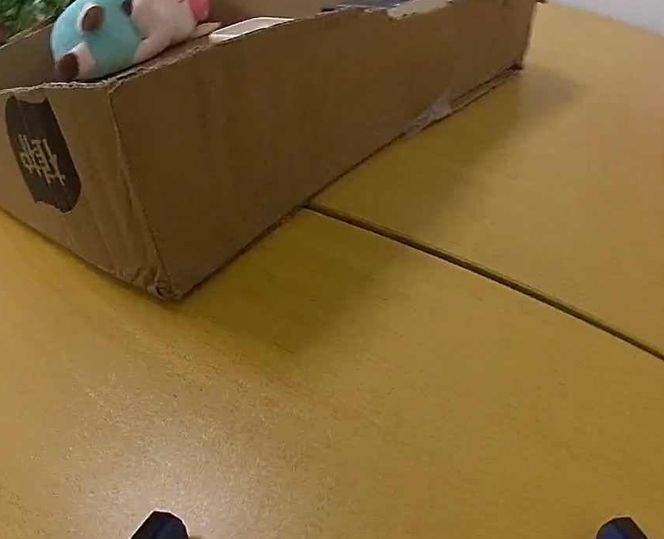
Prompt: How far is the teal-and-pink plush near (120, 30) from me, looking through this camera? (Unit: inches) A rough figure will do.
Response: 17in

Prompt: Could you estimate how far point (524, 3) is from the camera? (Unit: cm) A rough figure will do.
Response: 30cm

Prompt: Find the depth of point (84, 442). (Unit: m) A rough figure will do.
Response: 0.14m

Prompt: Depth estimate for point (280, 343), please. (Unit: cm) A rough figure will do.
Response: 16cm

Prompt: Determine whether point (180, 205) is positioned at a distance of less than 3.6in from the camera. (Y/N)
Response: N

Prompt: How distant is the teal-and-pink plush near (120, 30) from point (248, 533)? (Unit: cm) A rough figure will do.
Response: 49cm

